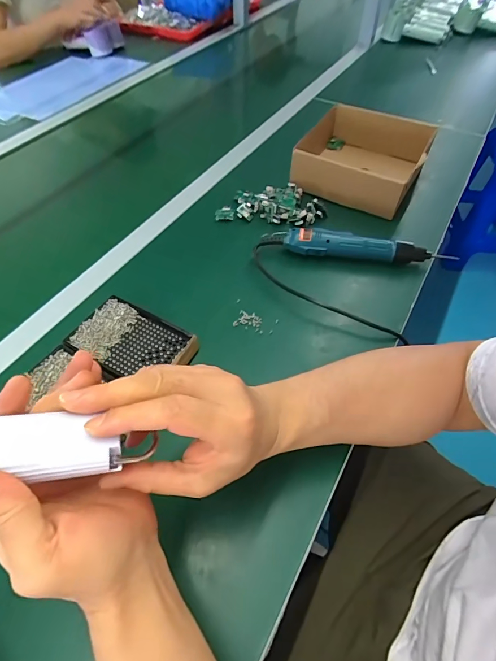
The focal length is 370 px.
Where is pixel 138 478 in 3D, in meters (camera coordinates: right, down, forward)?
(-0.073, 0.098, 0.245)

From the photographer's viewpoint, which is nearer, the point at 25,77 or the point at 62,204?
the point at 62,204

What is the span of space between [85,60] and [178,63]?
0.29 meters

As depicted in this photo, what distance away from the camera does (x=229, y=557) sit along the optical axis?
0.35 metres

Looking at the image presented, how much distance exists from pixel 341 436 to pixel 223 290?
0.27m

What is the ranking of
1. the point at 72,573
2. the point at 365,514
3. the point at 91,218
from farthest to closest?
the point at 91,218 → the point at 365,514 → the point at 72,573

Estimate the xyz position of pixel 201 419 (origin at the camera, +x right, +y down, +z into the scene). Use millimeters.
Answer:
(-29, 56, 231)

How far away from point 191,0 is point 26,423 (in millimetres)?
1515

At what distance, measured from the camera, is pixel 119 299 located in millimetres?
482

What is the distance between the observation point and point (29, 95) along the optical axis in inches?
48.22

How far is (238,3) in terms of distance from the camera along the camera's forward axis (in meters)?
1.62

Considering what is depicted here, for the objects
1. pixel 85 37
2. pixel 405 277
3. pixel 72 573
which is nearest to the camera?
pixel 72 573

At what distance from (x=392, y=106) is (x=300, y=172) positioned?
733 millimetres

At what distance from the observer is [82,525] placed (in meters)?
0.21

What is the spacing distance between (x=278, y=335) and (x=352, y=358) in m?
0.12

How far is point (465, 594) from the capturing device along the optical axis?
0.32 metres

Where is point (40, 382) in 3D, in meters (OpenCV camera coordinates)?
(-0.232, 0.059, 0.414)

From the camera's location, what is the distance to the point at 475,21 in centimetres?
113.6

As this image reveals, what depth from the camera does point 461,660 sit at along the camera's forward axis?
295 mm

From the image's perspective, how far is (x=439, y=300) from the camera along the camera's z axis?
162.4 cm

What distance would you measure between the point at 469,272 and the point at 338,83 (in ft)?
3.28

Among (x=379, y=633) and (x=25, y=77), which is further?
(x=25, y=77)
